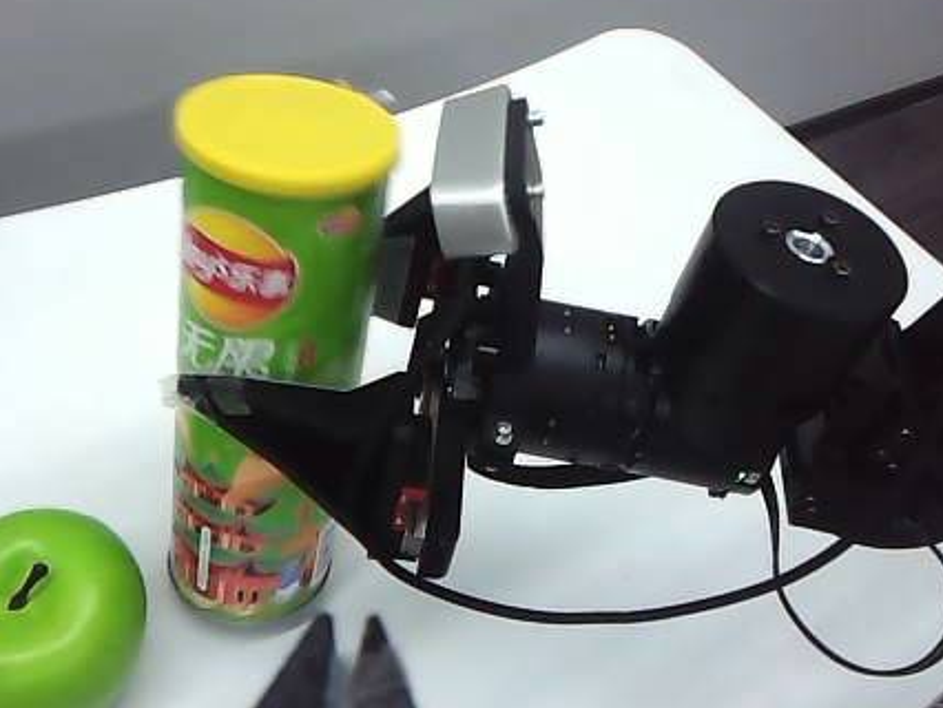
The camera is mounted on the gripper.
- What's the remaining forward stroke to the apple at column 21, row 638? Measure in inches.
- 6 in
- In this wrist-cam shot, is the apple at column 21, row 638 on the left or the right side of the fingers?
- left
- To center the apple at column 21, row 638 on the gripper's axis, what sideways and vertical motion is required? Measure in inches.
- left: 5 in / down: 8 in
